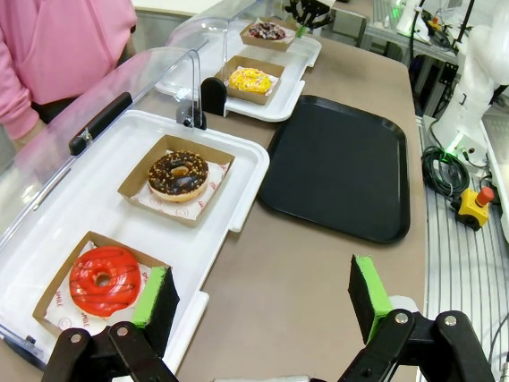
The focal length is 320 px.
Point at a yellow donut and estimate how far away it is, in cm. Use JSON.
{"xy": [245, 80], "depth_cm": 68.5}
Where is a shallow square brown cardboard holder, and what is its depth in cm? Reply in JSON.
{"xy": [138, 180], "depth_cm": 48.0}
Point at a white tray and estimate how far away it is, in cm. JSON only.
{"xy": [84, 203], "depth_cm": 46.5}
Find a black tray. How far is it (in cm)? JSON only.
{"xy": [336, 175], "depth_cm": 55.9}
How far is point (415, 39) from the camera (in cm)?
161.5
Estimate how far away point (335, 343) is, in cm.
35.6
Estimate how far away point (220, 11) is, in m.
0.66
